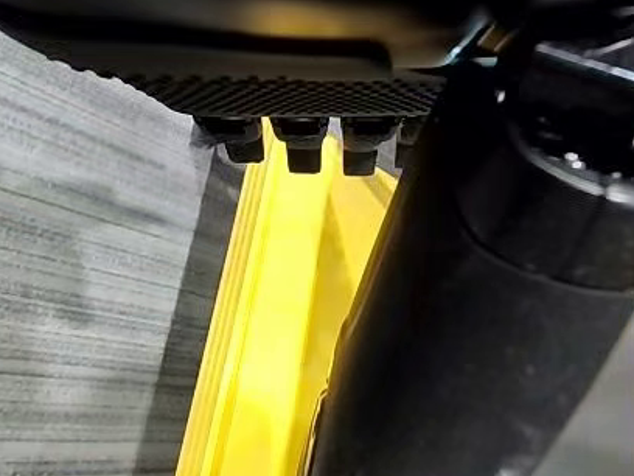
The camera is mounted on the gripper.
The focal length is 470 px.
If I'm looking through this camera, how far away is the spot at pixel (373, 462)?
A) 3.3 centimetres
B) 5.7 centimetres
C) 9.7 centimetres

C)

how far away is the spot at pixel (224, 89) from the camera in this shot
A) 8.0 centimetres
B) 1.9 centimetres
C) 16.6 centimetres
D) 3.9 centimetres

A)

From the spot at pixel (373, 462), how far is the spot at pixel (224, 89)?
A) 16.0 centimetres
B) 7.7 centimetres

B)

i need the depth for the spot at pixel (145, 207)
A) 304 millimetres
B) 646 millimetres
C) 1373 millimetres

B)

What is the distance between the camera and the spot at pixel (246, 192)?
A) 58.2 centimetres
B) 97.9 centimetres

A)

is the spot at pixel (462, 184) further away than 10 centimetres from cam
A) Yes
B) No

B)

